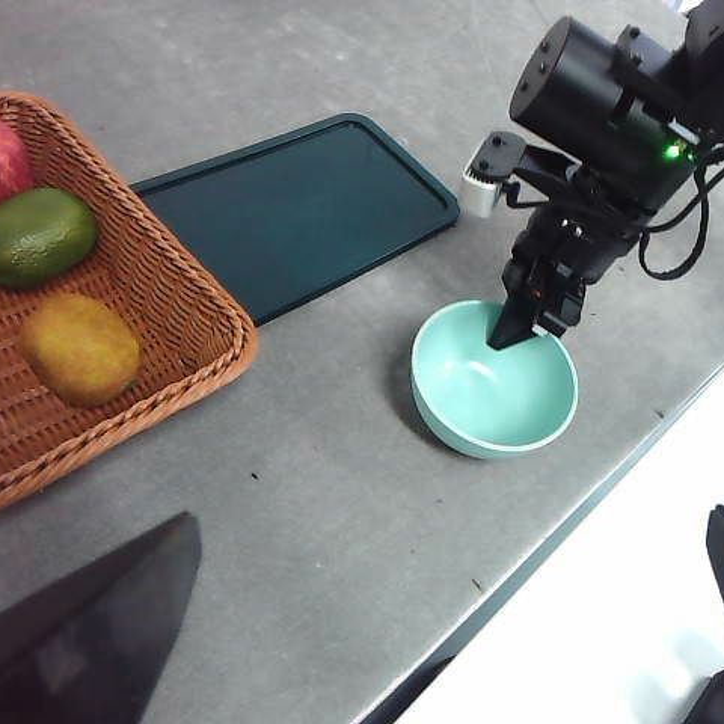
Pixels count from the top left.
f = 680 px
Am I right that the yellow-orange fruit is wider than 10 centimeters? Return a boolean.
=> False
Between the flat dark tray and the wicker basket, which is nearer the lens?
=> The wicker basket.
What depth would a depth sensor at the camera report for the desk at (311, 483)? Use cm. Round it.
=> About 45 centimeters.
